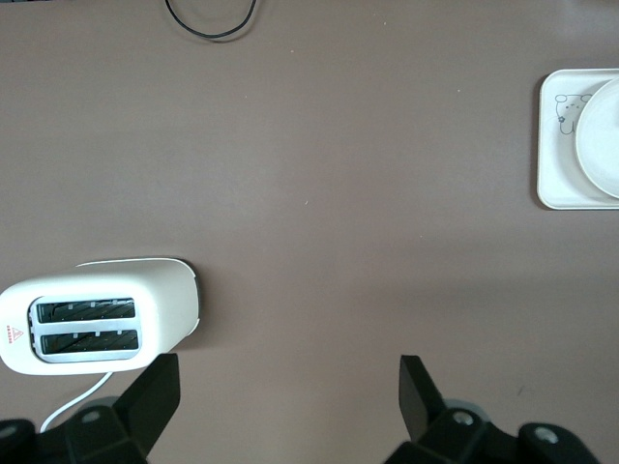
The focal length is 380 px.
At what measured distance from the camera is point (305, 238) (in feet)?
2.020

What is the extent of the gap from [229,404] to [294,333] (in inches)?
6.59

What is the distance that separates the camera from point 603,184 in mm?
592

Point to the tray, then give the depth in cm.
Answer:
(557, 145), 59.4 cm

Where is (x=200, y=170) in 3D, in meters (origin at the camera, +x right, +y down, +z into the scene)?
(-0.183, -0.107, 0.612)

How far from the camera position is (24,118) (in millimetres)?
612

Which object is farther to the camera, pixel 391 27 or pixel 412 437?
pixel 391 27

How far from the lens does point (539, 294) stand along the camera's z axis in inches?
24.20

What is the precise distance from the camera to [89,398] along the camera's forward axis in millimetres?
638

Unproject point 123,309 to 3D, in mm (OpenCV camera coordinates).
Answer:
(-253, 99, 499)

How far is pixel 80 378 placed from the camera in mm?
635

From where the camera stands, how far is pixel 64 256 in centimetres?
62.5

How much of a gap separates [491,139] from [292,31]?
1.196 ft

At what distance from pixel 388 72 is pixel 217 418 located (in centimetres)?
64.2

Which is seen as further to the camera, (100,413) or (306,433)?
(306,433)

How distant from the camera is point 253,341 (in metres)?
0.628

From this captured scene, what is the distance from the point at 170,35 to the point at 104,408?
639mm

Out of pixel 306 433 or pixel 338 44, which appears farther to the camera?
pixel 306 433
